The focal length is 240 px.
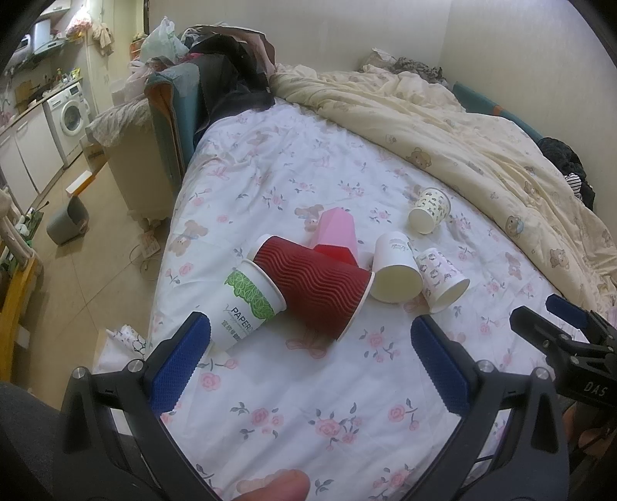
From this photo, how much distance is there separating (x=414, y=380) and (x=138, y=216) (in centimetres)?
111.0

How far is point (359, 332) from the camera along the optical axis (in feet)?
0.894

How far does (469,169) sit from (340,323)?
1.666ft

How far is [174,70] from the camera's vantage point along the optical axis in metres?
0.326

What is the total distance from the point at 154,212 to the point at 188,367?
97.6 centimetres

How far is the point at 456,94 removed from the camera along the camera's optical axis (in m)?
1.075

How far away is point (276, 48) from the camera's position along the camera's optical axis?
1.095 m

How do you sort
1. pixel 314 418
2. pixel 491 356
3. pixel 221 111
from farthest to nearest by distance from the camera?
pixel 221 111
pixel 491 356
pixel 314 418

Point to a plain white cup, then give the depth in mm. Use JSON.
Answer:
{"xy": [397, 270], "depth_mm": 265}

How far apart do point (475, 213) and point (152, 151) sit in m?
0.921

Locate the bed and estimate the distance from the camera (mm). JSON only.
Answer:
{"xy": [293, 409], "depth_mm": 199}

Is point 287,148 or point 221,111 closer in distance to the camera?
point 287,148

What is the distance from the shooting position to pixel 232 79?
759 millimetres

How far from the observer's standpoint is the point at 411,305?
0.302 m

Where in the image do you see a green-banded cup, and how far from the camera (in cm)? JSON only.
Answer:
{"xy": [251, 305], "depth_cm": 21.8}

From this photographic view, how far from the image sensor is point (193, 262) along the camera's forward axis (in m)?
0.279

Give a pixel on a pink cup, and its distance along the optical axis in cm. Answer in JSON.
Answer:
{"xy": [334, 231], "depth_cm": 29.9}

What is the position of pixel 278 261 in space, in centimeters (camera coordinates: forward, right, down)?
(24.1, -3.2, 1.4)

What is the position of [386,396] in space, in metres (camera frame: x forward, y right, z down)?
(0.218, 0.086, 0.167)

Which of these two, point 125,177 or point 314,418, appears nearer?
point 314,418

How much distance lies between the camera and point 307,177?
459 millimetres

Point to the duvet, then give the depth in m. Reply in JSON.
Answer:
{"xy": [463, 131], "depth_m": 0.691}

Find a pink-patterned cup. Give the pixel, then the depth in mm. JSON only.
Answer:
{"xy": [444, 283], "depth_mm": 263}
